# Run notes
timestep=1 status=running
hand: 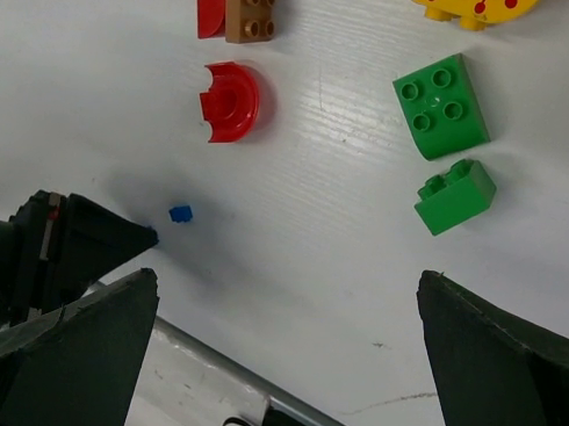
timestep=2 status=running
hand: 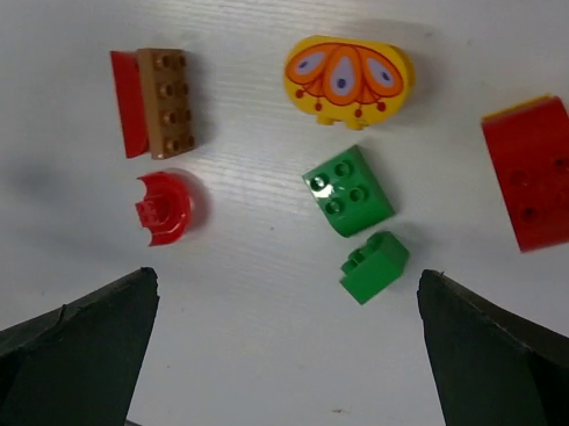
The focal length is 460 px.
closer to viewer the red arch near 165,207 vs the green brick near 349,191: green brick
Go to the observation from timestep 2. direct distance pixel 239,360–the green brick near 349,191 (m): 0.172
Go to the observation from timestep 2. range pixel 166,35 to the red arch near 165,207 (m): 0.109
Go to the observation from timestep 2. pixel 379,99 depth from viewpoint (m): 0.219
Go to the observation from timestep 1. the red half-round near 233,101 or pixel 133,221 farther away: pixel 133,221
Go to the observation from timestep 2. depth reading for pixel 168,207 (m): 0.310
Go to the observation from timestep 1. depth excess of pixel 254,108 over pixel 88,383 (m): 0.173
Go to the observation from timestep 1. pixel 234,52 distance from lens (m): 0.286
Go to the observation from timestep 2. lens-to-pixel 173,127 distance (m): 0.281
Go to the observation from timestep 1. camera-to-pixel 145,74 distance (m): 0.328
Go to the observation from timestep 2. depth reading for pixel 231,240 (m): 0.314
